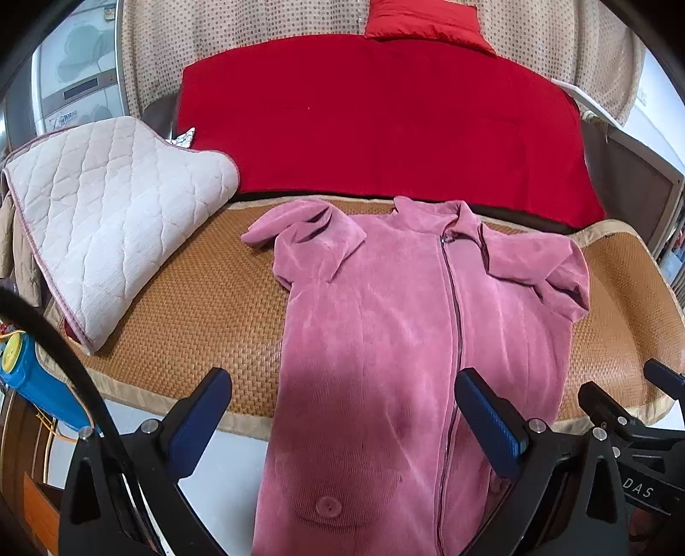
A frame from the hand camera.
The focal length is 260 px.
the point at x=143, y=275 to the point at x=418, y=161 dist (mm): 562
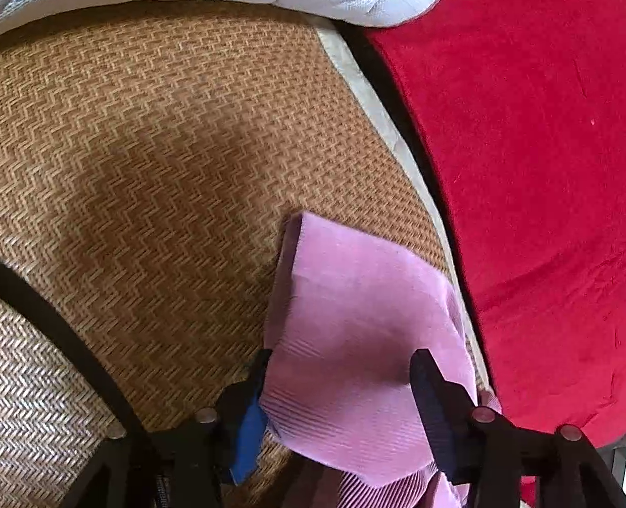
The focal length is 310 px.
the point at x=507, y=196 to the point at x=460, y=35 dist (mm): 140
